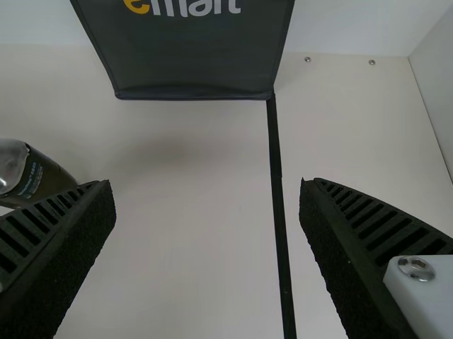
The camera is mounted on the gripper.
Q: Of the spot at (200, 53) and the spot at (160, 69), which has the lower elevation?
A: Of the spot at (200, 53) and the spot at (160, 69), the spot at (160, 69) is lower.
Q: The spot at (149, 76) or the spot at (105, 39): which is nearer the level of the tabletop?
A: Of the spot at (149, 76) and the spot at (105, 39), the spot at (149, 76) is lower.
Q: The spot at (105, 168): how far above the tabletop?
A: The spot at (105, 168) is 0 mm above the tabletop.
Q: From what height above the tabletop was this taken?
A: The camera is 429 mm above the tabletop.
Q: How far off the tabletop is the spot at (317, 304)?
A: The spot at (317, 304) is 0 mm above the tabletop.
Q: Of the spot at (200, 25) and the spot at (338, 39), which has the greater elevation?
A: Of the spot at (200, 25) and the spot at (338, 39), the spot at (200, 25) is higher.
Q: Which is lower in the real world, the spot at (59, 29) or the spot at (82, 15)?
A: Of the spot at (59, 29) and the spot at (82, 15), the spot at (59, 29) is lower.
